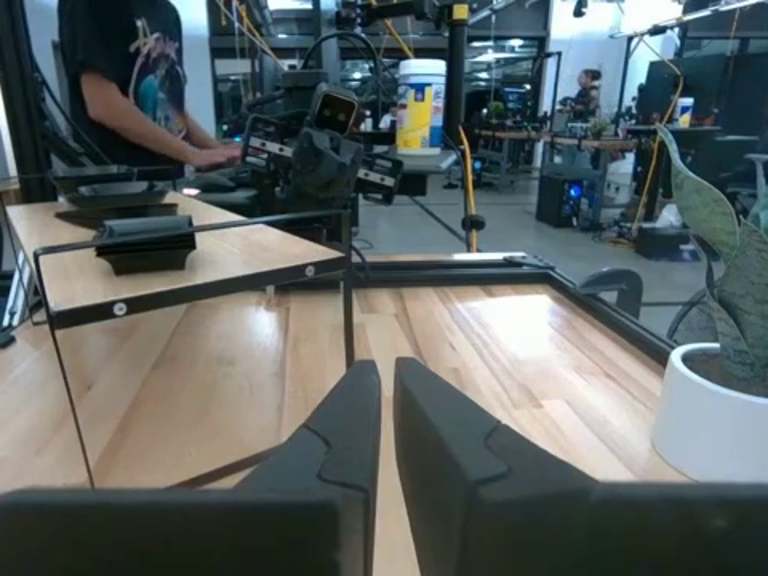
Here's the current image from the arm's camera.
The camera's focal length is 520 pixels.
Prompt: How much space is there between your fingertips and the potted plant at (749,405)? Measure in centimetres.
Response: The gap from the gripper tips to the potted plant at (749,405) is around 34 centimetres.

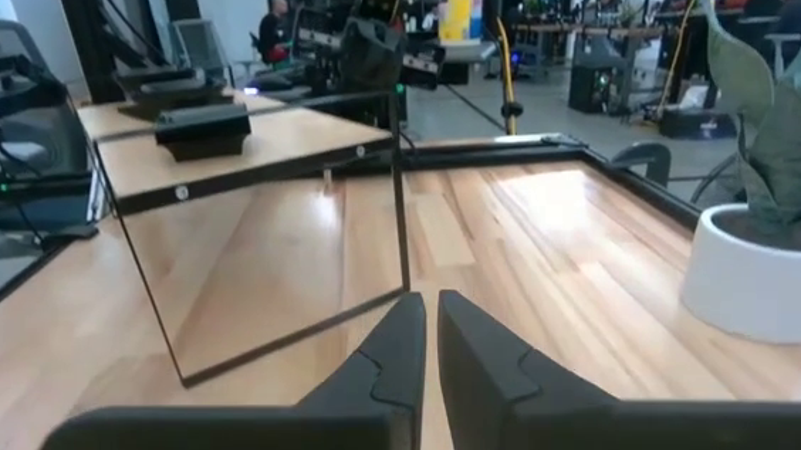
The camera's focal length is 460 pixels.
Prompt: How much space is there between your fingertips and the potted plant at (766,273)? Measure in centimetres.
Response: The gap from the gripper tips to the potted plant at (766,273) is around 33 centimetres.

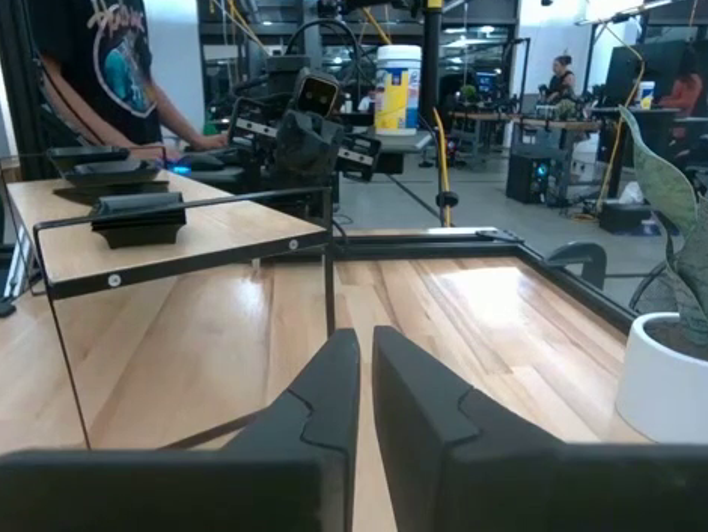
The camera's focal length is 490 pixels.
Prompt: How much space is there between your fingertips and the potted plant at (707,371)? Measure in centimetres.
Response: The gap from the gripper tips to the potted plant at (707,371) is around 34 centimetres.

